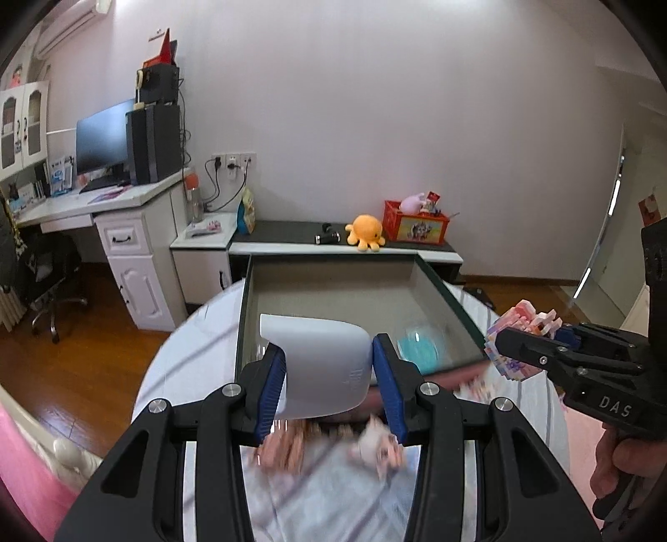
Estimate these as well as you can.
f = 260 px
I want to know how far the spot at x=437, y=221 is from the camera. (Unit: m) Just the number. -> 1.26
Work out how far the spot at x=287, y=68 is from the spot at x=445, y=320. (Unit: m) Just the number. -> 1.32
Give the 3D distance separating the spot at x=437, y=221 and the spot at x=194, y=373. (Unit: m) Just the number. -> 1.32
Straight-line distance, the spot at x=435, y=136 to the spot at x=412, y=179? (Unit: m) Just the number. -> 0.30
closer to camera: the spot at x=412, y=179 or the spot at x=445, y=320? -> spot at x=445, y=320
